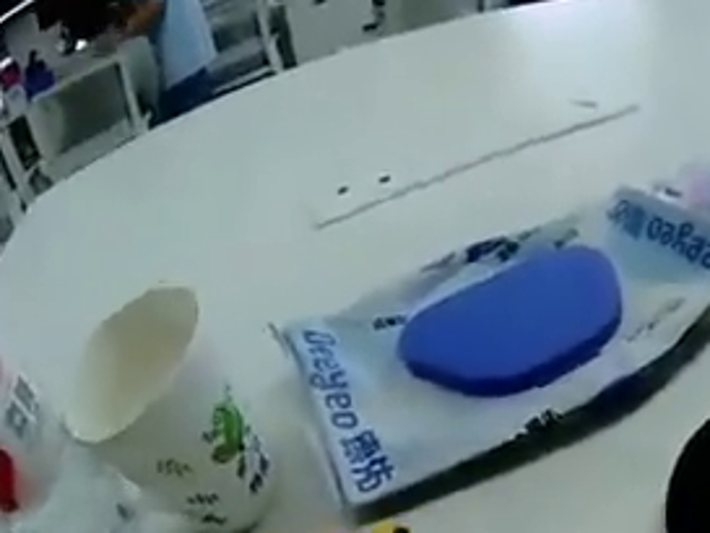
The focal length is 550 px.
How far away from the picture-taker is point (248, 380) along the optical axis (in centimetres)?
28.4

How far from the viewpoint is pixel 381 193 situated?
1.336ft

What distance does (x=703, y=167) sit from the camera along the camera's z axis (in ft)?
1.033

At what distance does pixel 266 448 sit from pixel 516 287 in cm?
13.9

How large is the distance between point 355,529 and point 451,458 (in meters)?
0.047

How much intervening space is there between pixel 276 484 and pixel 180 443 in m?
0.063

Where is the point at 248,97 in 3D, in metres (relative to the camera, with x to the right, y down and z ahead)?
(-0.183, -0.253, 0.827)

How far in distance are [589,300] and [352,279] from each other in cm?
14.4

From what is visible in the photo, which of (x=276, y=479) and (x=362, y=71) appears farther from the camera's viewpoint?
(x=362, y=71)

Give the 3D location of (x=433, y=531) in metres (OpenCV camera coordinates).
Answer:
(0.022, 0.094, 0.181)

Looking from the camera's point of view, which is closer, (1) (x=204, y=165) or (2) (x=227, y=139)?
(1) (x=204, y=165)

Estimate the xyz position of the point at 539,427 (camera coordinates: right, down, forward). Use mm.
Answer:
(70, 63, 200)

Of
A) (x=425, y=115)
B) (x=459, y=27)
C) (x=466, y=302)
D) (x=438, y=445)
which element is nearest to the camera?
(x=438, y=445)

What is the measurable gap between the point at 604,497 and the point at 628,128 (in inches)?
12.86

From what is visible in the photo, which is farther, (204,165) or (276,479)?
(204,165)

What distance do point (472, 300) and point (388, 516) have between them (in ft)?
0.366

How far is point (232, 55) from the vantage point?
9.108 ft

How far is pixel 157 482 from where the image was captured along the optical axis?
17.5 cm

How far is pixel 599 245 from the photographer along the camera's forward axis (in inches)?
10.47

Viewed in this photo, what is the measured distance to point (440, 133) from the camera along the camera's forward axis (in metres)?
0.475

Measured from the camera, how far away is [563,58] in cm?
59.1

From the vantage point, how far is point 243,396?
0.277m

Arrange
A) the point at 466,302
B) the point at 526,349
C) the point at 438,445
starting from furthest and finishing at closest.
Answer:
the point at 466,302 > the point at 526,349 > the point at 438,445
